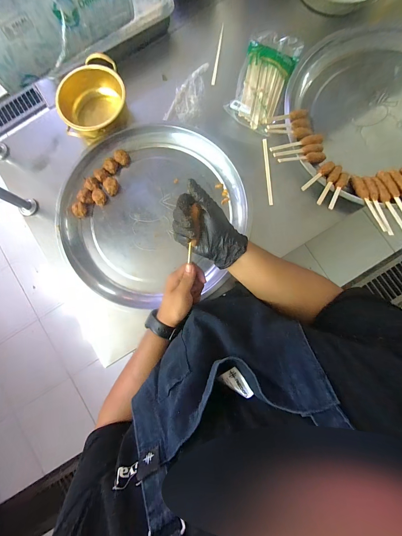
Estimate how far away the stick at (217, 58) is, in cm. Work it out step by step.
Opposite edges: (223, 23), (212, 86)
True size ≈ 17.2 cm
Size in pixels = √((223 − 212)² + (86 − 23)²) = 64 px
Focal length ≈ 240 px
Depth = focal length × true size / size in pixels = 240 × 17.2 / 64 = 64.5 cm
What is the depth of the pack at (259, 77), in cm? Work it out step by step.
Opposite edges: (284, 35), (245, 126)
True size ≈ 25.8 cm
Size in pixels = √((284 − 245)² + (126 − 35)²) = 99 px
Depth = focal length × true size / size in pixels = 240 × 25.8 / 99 = 62.5 cm
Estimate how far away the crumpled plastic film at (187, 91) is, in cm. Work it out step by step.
Opposite edges: (206, 62), (179, 123)
True size ≈ 18.2 cm
Size in pixels = √((206 − 179)² + (123 − 62)²) = 67 px
Depth = focal length × true size / size in pixels = 240 × 18.2 / 67 = 65.2 cm
